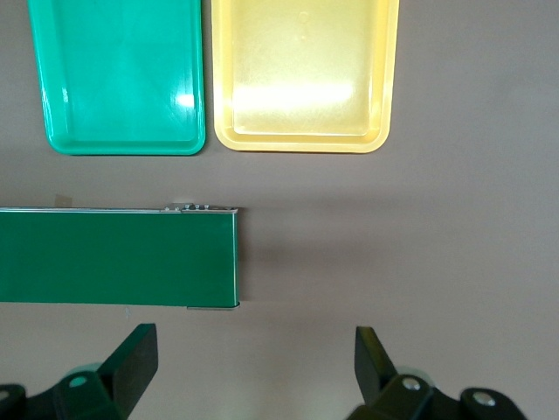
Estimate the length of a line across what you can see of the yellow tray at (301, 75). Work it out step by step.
Real size ~ 27.0 cm
Edges: (213, 77), (393, 77)
Size in the image = 393 - 213 = 180 px
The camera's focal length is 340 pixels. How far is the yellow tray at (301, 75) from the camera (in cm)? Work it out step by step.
Distance from the camera = focal length * real size / size in the image = 340 * 27.0 / 180 = 51.0 cm
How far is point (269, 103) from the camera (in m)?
0.532
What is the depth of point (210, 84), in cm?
52.6
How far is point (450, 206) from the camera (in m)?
0.555
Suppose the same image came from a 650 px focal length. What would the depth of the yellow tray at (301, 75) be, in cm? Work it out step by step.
Distance from the camera = focal length * real size / size in the image = 650 * 27.0 / 180 = 97.5 cm
